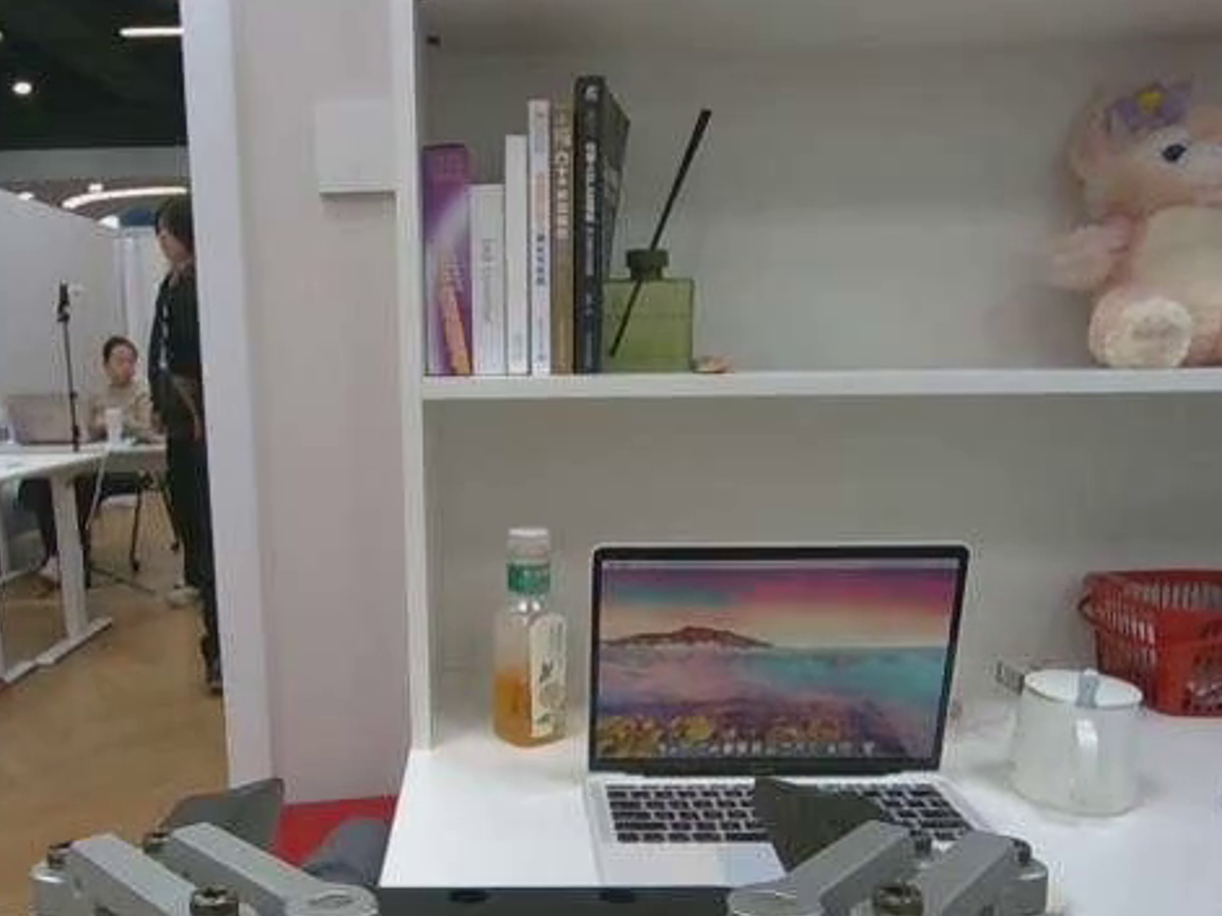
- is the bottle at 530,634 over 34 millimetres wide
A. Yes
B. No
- A
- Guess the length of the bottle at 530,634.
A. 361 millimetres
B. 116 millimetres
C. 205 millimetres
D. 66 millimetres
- C
